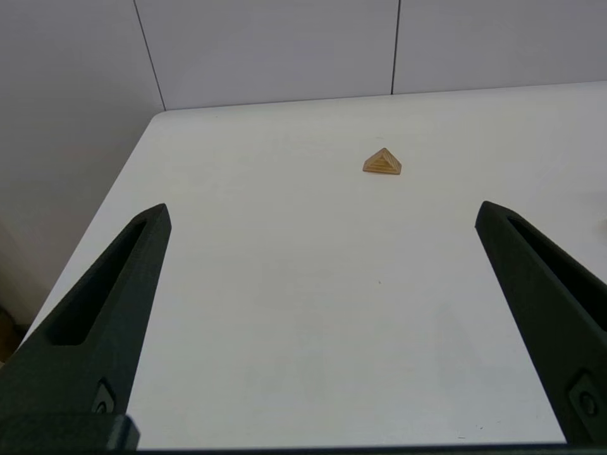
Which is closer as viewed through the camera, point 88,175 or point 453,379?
point 453,379

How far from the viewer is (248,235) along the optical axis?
44.8cm

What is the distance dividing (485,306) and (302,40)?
1.636ft

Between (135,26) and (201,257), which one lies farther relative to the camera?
(135,26)

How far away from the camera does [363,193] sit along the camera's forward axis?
495 mm

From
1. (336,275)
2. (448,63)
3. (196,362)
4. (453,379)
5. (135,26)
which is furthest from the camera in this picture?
(448,63)

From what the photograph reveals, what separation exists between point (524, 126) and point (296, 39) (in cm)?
37.1

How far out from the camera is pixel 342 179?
523 mm

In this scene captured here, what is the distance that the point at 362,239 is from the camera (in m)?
0.432

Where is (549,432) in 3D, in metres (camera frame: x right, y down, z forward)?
(0.166, 0.139, 0.273)

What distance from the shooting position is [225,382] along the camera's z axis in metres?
0.314

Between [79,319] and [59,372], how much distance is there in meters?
0.017

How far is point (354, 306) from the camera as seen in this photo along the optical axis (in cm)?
36.3

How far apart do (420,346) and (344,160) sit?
0.296 meters

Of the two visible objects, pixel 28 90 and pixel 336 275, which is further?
pixel 28 90

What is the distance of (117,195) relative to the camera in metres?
0.521

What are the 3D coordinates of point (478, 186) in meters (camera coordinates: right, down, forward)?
(0.211, -0.049, 0.493)

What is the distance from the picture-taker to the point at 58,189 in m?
0.834

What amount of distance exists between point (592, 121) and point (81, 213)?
95.6 cm

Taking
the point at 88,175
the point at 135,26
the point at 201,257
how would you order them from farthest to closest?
the point at 88,175, the point at 135,26, the point at 201,257

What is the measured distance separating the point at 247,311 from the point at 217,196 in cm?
19.0

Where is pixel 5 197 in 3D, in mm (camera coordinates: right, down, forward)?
(-630, -63, 849)

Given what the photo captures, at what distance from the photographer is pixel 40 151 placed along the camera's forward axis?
0.773 meters
